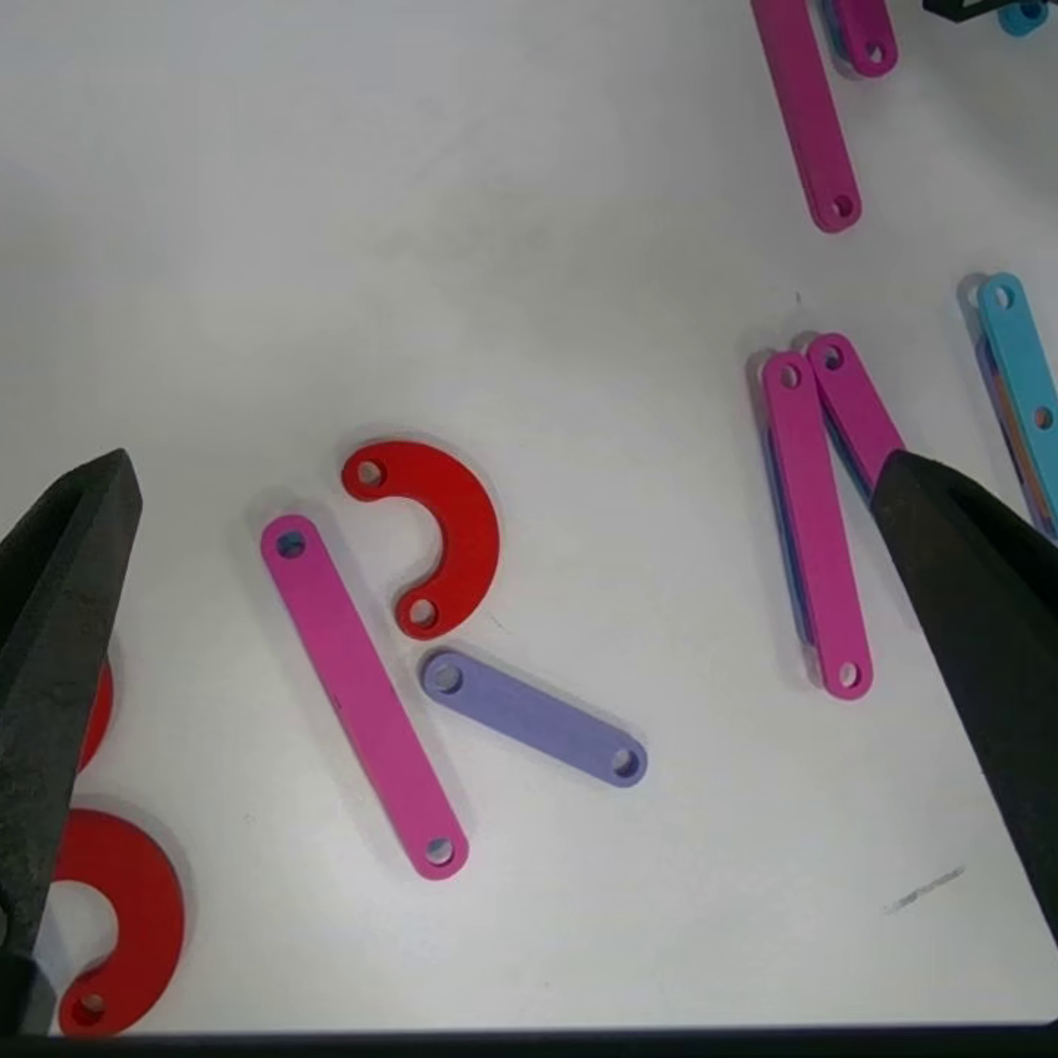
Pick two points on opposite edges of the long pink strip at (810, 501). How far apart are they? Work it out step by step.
Actual span ~ 13.1 cm
Edge pixels: (781, 353), (849, 699)
Span in pixels = sqrt((849 - 781)**2 + (699 - 353)**2) = 353 px
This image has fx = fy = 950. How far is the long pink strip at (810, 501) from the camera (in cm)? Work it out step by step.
Distance from the camera = focal length * actual span / span in pixels = 950 * 13.1 / 353 = 35.3 cm
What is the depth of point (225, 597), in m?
0.31
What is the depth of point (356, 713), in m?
0.31
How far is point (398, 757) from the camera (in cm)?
31.3
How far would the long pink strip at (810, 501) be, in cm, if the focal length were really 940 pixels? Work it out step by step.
Distance from the camera = focal length * actual span / span in pixels = 940 * 13.1 / 353 = 34.9 cm
